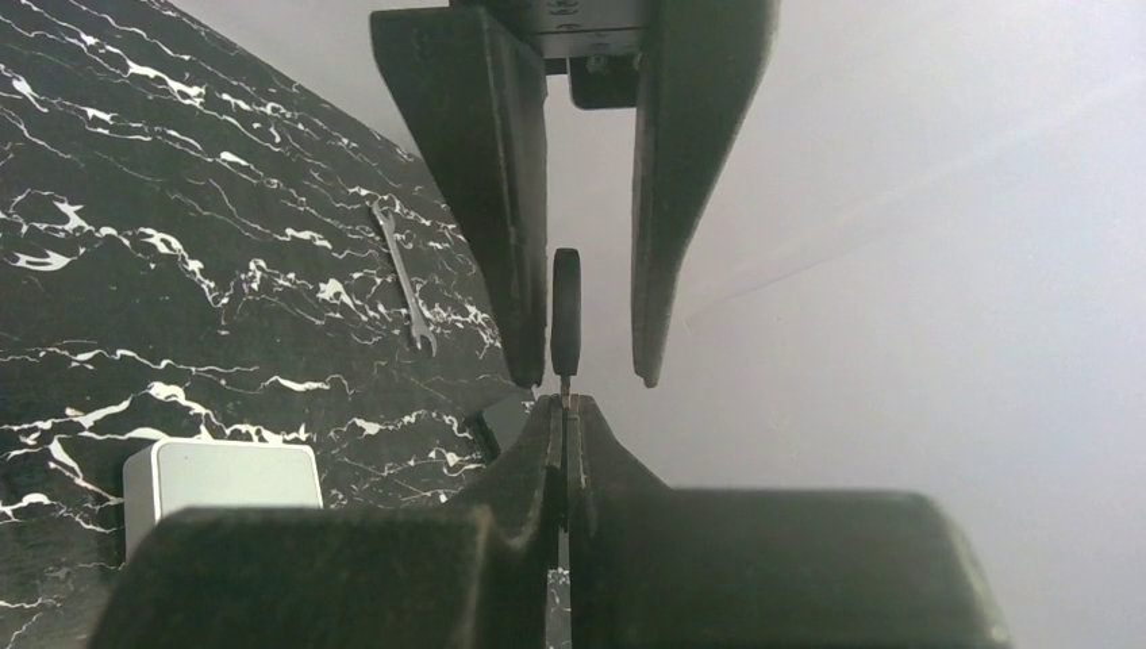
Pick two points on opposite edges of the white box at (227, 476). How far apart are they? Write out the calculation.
Real size ≈ 10.5 cm
Edges: (124, 504), (314, 453)
Size in pixels = √((314 - 124)² + (504 - 453)²) = 197 px
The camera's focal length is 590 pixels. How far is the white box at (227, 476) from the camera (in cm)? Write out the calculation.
Distance = focal length × real size / size in pixels = 590 × 10.5 / 197 = 31.4 cm
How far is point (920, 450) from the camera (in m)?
0.652
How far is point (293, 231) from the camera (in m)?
0.496
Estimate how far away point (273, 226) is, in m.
0.476
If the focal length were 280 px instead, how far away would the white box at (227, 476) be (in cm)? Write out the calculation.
Distance = focal length × real size / size in pixels = 280 × 10.5 / 197 = 14.9 cm
